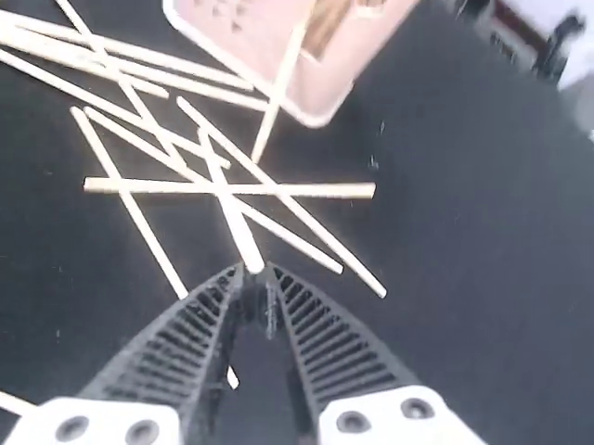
Q1. Camera-to-point at x=181, y=97 range?
A1. Depth: 298 millimeters.

Q2. the point at x=237, y=47 further from lens than the point at x=465, y=202
True or false?
A2. False.

Q3. Quick sanity check: the point at x=522, y=365 more than 200 millimeters out from the camera? True or false?
A3. True.

Q4. Looking at this photo, what's the depth of the point at x=558, y=152?
A4. Somewhere near 400 millimeters.

Q5. How far from the point at x=181, y=97 is the point at x=465, y=202?
A5. 238 millimeters or so.

Q6. closer one? the point at x=345, y=80 / the point at x=31, y=293
A6. The nearer one is the point at x=31, y=293.

